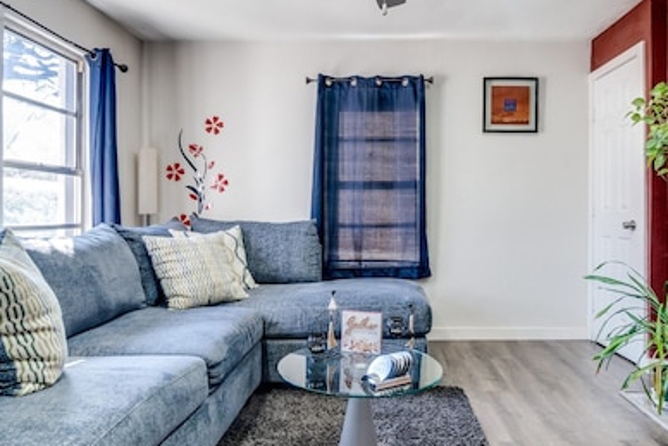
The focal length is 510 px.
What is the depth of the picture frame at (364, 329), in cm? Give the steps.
Edge pixels: (361, 310), (361, 353)
True span ≈ 16.8 cm
Span in pixels = 353 - 310 = 43 px
Distance from the camera = focal length · true span / span in pixels = 510 · 16.8 / 43 = 199.3 cm
